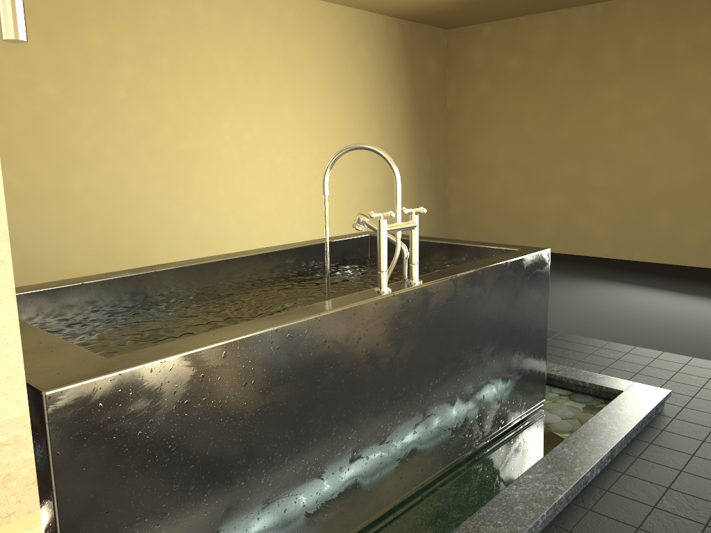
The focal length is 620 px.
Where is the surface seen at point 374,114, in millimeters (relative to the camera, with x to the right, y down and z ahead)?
(211, -1578, 6793)

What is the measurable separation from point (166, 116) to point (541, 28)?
428 centimetres

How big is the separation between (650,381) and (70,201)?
3945 millimetres

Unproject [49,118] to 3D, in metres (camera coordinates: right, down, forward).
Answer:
(-2.13, -0.97, 4.30)

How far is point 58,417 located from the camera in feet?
3.87

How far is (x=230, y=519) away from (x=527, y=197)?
6.29 metres

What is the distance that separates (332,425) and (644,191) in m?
5.60

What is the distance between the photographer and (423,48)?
288 inches

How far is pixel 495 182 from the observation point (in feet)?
24.5

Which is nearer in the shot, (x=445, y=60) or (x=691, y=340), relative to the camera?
(x=691, y=340)

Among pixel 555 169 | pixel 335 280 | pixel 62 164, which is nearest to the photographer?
pixel 335 280

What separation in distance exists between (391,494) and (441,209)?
20.2 ft

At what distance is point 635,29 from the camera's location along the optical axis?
617cm

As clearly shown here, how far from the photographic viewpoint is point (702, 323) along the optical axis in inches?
163

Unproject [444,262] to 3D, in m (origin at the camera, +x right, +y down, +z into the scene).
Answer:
(0.43, 0.03, 2.97)

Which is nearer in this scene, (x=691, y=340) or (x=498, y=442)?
(x=498, y=442)

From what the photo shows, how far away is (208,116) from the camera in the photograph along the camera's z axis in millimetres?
5237

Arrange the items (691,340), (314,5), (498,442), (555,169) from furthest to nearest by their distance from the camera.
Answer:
(555,169), (314,5), (691,340), (498,442)

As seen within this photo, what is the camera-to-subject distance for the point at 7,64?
407cm

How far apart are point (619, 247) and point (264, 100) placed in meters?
4.00

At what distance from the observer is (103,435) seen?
1.25 metres

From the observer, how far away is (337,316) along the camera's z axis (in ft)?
5.66
